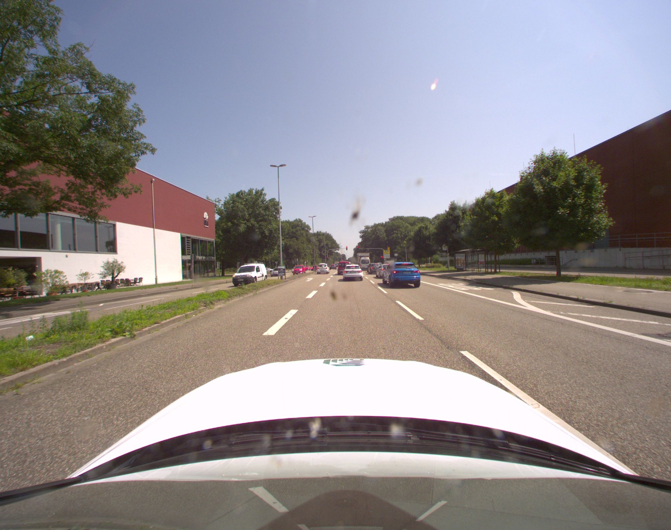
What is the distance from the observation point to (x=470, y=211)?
2625cm

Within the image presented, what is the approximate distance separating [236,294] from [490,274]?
20.7 metres

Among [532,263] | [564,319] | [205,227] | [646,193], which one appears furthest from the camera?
[205,227]

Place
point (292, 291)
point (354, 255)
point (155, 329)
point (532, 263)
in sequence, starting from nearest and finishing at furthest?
point (155, 329)
point (292, 291)
point (532, 263)
point (354, 255)

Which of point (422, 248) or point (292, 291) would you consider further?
point (422, 248)

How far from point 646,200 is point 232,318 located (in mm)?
32796

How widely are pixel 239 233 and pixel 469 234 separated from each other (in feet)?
108

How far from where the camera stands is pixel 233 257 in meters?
61.5

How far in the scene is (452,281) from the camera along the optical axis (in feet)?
62.4

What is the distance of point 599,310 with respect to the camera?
7.64 metres

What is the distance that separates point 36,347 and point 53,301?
16027 mm

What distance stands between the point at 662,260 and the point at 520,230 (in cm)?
1275

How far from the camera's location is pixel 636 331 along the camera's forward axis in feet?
17.6

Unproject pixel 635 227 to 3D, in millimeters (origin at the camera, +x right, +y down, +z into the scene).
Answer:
(26011, -3117, 22084)

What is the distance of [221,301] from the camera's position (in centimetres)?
999

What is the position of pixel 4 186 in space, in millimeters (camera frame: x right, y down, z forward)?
(-16822, -3806, 12582)

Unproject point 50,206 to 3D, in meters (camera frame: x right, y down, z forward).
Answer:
(-18.00, -3.47, 15.60)

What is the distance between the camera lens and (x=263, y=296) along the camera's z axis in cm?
1220

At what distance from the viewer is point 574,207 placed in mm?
14655

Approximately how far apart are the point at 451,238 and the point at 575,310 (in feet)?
77.0

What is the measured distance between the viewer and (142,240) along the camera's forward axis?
31455 millimetres

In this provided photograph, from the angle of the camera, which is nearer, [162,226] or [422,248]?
[162,226]
